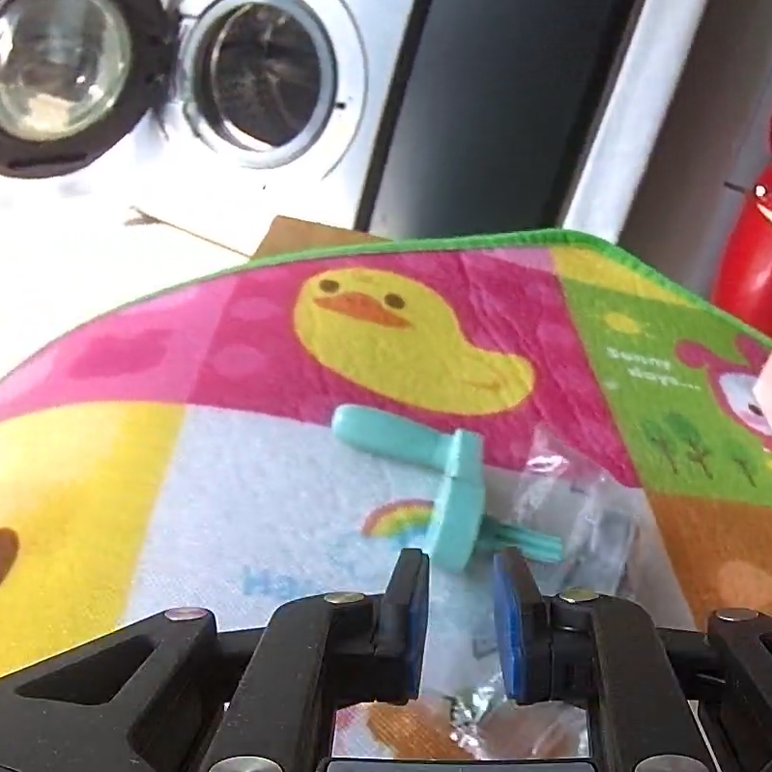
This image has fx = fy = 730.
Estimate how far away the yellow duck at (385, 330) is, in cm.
36.9
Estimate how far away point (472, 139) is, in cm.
127.3
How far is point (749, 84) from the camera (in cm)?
129.8
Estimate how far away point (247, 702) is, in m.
0.071
